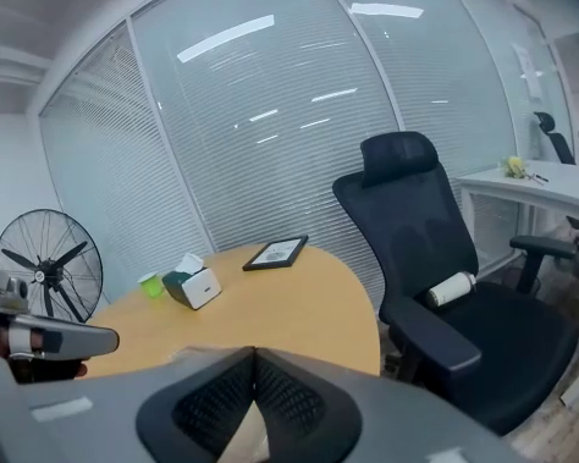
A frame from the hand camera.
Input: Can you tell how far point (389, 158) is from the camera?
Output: Estimated at 63.8 cm.
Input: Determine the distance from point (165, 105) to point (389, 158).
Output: I get 104.0 cm.
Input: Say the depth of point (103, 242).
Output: Looks like 86.9 cm.
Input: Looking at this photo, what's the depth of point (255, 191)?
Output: Somewhere near 86.6 cm.
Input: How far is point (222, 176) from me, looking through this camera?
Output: I'd estimate 84.6 cm.
